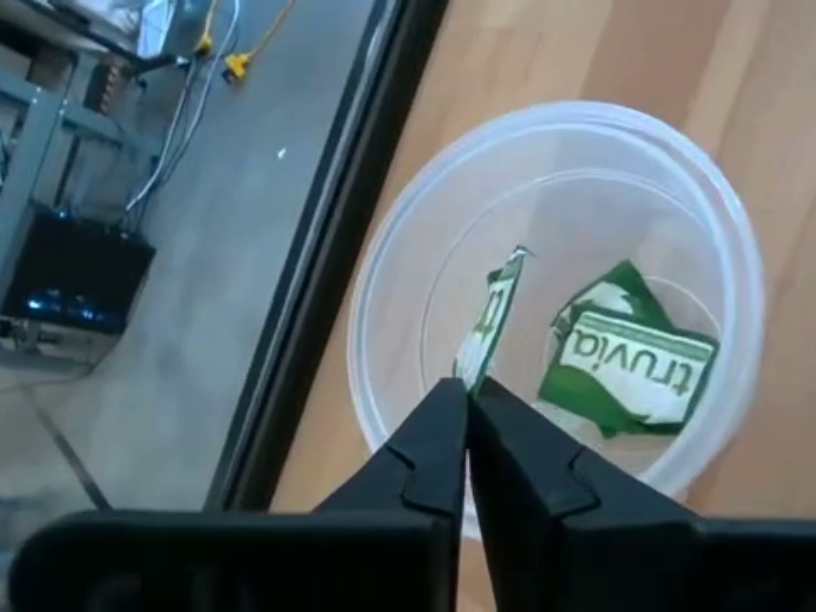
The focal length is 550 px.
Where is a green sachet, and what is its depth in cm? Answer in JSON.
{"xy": [629, 366], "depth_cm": 18.6}
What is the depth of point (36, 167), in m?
2.352
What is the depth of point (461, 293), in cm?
17.7
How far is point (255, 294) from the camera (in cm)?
184.8
